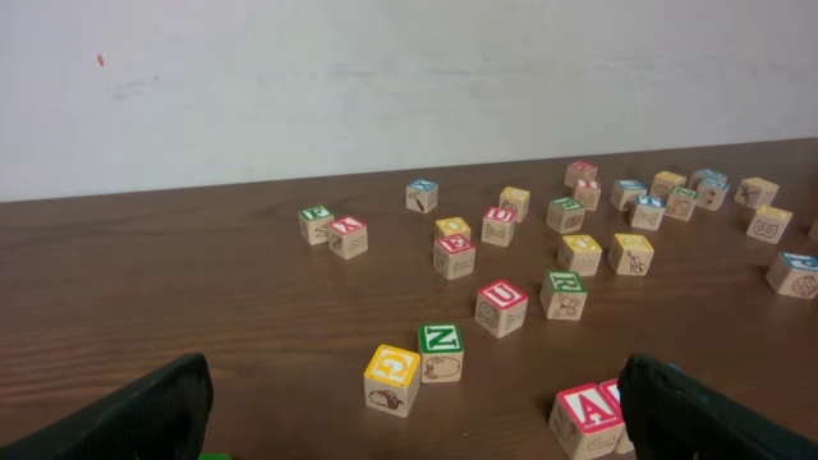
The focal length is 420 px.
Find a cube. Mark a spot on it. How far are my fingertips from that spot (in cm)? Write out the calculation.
Where the fingertips would meet: at (407, 377), depth ≈ 9.5 cm
Cube: at (390, 375), depth ≈ 26.6 cm
Forward = object depth − fingertip depth = 26.6 − 9.5 = 17.1 cm
Right of the fingertips ≈ -1.2 cm
Down from the fingertips ≈ 5.9 cm
Distance = √(forward² + right² + down²) = √(17.1² + (-1.2)² + 5.9²) = 18.1 cm
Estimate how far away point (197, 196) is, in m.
0.558
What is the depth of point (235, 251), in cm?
44.1
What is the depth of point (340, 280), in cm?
40.0
